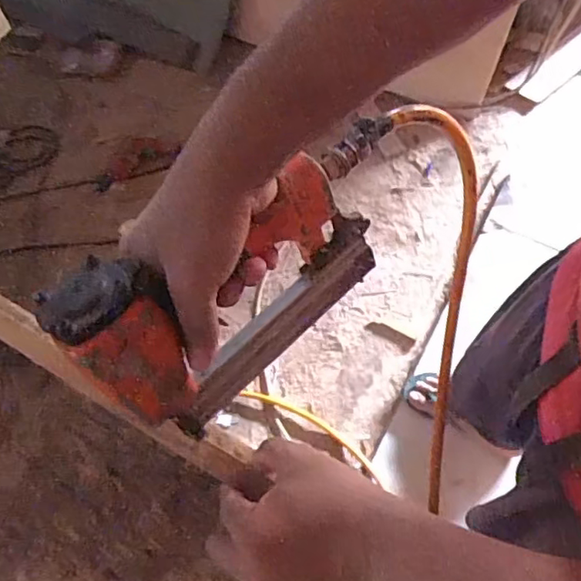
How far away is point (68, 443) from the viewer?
1.607 ft

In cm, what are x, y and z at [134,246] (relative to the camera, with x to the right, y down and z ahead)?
(-9.2, -2.6, 34.6)

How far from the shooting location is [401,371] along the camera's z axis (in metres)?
1.299

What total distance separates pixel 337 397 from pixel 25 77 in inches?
33.31

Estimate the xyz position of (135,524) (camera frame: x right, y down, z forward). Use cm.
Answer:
(-12.2, 18.4, 46.3)

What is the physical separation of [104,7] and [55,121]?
193mm

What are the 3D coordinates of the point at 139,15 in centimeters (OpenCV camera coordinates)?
(-19.0, -34.5, 74.1)

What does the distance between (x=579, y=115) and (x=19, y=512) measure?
5.346ft

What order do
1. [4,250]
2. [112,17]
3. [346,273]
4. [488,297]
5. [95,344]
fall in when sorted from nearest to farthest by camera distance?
1. [95,344]
2. [346,273]
3. [112,17]
4. [4,250]
5. [488,297]

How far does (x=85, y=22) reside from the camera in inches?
28.88

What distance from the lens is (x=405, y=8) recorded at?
1.542ft

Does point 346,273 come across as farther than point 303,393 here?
No

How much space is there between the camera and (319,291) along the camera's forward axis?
46.2 cm

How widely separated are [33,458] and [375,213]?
112.9cm

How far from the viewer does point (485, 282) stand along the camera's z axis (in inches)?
55.15

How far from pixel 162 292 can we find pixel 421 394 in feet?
3.204

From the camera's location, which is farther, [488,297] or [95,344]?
[488,297]

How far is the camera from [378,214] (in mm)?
1475

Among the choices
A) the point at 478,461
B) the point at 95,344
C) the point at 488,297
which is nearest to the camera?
the point at 95,344

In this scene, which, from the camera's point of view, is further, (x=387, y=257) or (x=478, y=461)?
(x=387, y=257)

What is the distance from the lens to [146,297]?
0.336m

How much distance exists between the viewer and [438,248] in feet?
4.691

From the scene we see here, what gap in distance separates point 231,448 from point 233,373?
79mm
